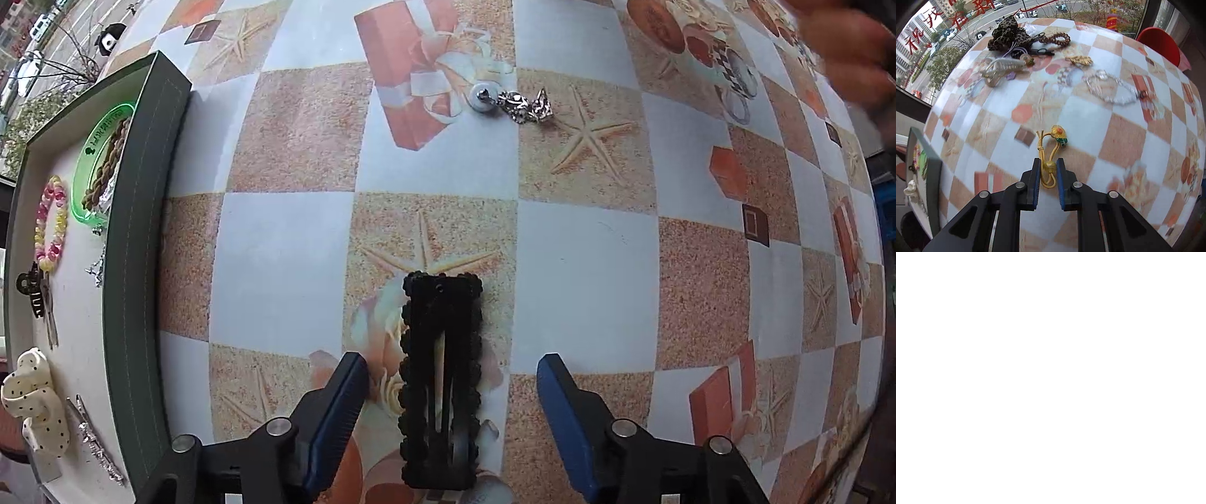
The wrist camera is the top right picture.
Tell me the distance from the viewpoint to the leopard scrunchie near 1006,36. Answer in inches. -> 6.8
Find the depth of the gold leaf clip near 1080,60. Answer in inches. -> 6.7
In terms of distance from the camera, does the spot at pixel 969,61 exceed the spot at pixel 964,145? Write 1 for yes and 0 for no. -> 1
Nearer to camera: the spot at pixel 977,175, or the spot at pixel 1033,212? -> spot at pixel 1033,212
